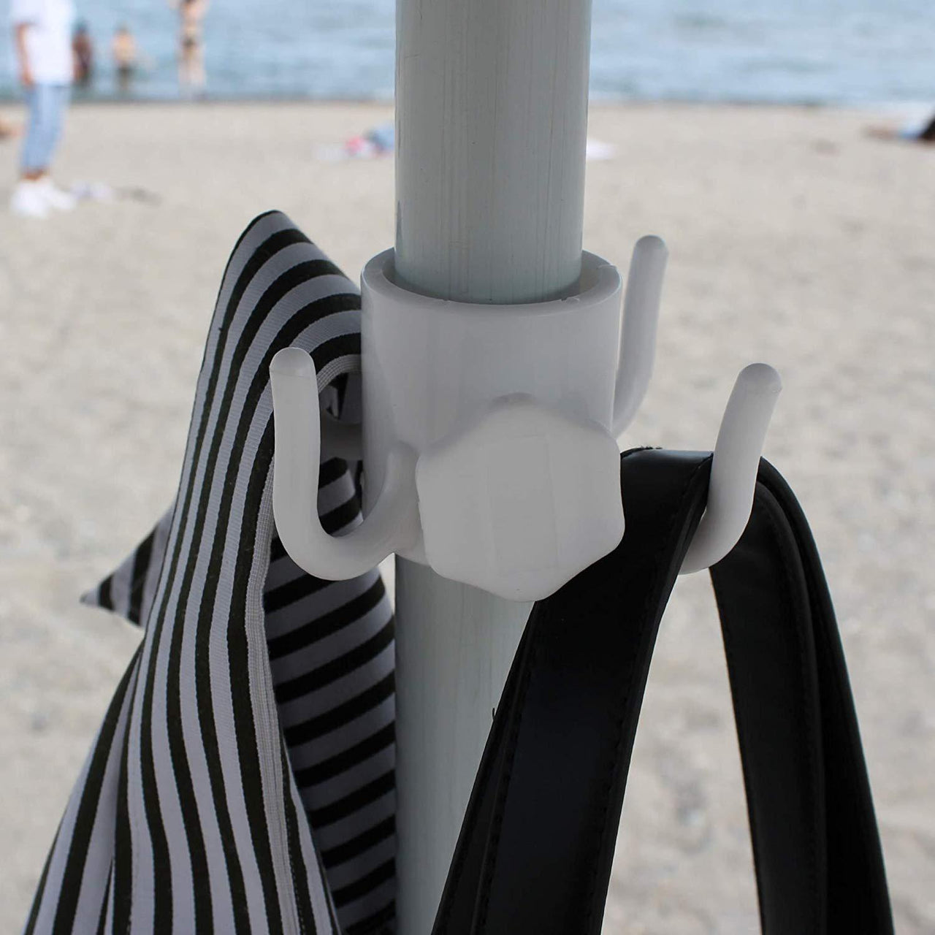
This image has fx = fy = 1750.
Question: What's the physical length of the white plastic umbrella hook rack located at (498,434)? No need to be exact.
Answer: 10 cm

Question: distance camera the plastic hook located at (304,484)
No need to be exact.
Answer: 34 cm

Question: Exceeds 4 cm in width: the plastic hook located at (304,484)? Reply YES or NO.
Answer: NO

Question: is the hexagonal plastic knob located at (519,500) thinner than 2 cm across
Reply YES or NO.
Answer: NO

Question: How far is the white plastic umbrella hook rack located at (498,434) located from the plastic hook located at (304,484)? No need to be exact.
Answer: 4 cm

